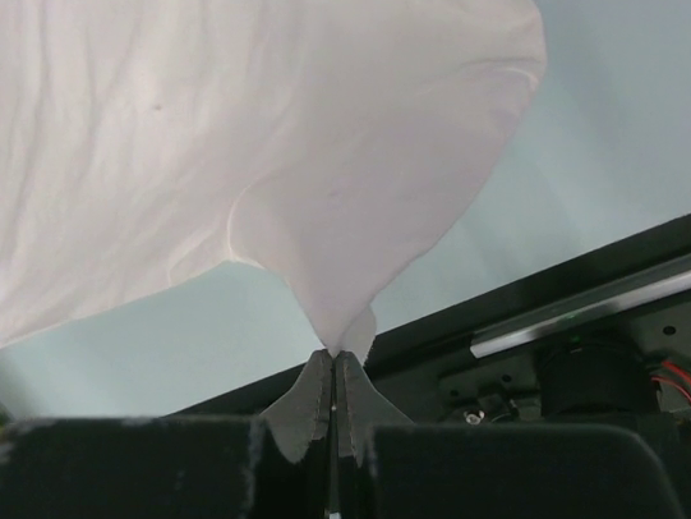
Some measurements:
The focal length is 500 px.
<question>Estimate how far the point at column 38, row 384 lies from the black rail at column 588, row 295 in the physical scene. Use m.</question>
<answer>0.607</answer>
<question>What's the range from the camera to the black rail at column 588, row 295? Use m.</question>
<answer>0.311</answer>
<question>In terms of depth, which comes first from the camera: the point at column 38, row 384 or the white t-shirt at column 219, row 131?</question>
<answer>white t-shirt at column 219, row 131</answer>
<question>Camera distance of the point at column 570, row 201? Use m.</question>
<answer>0.297</answer>
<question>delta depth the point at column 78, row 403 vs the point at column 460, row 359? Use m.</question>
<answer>0.203</answer>
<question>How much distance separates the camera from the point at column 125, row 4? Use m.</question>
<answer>0.328</answer>
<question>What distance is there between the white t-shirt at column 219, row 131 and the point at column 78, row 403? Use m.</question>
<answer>0.412</answer>
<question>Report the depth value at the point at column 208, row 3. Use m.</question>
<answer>0.309</answer>
